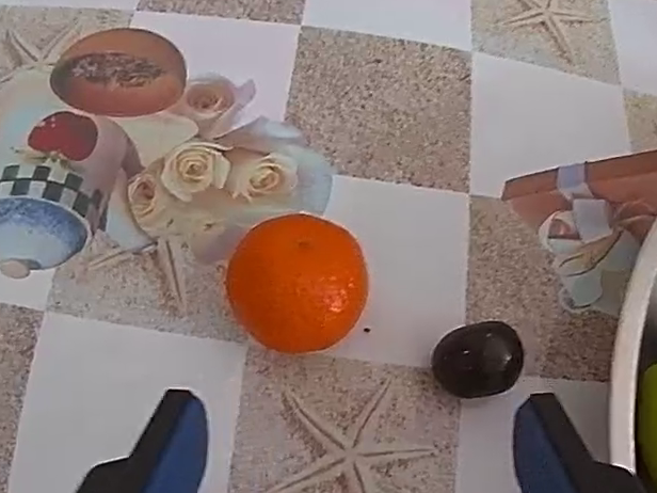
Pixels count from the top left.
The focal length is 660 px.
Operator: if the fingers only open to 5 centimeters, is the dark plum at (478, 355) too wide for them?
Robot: No
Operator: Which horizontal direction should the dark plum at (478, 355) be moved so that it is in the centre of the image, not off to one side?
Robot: left
